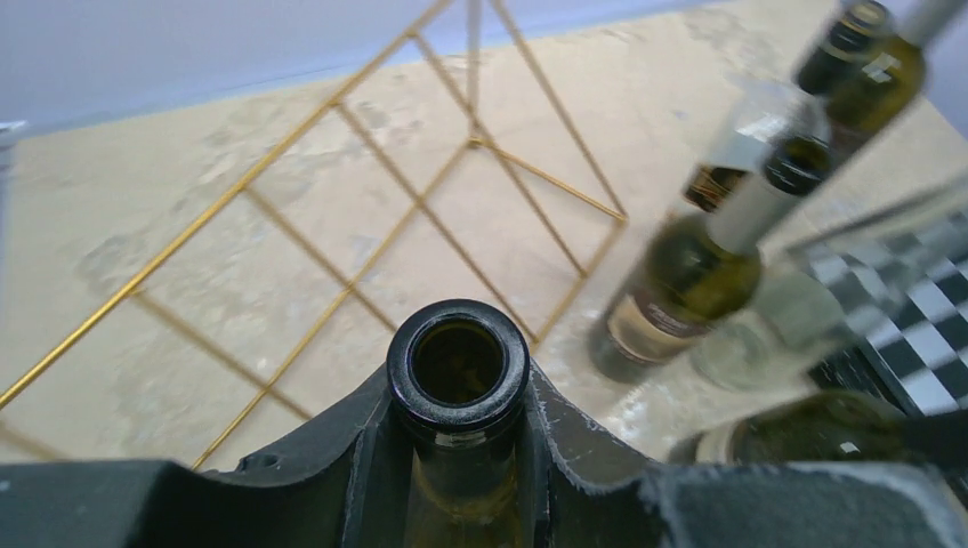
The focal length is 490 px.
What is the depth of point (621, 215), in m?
0.544
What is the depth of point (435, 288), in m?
0.501
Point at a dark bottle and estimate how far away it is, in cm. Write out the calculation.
Pixel: (862, 25)
Edge pixels: (827, 33), (858, 62)
Apparent span = sqrt((858 - 827)^2 + (62 - 33)^2) = 42 px
Real span ≈ 2.6 cm
Depth = focal length * real span / apparent span = 490 * 2.6 / 42 = 30.3 cm
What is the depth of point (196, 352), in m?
0.463
